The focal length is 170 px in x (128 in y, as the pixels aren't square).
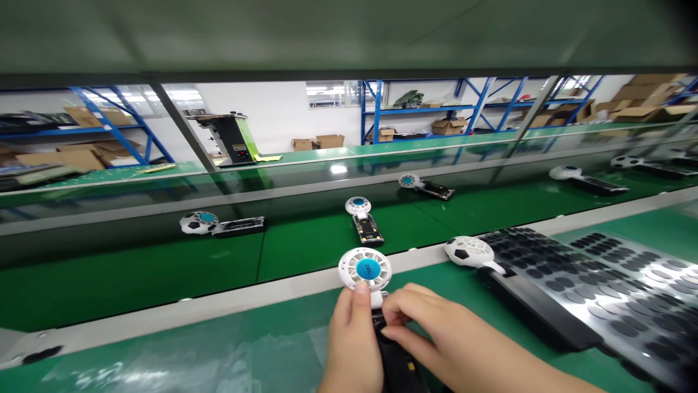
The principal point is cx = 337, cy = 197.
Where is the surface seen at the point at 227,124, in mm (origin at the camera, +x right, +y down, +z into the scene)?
(-541, -473, 841)

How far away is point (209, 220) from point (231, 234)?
2.42 inches

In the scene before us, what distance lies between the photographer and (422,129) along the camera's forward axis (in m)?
3.34

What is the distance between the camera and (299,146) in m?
2.67

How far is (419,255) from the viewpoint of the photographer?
0.32 metres

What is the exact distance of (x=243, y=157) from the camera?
946 mm

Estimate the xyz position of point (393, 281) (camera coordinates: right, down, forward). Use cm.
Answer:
(8.7, 17.4, 26.8)

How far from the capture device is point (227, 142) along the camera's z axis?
0.88 m

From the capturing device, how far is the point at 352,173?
4283mm

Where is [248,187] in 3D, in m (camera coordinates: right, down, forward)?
(-0.559, -0.087, 1.080)

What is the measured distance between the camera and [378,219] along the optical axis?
44.0 centimetres

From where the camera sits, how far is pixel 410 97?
291.2 cm

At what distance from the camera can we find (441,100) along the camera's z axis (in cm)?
306.3
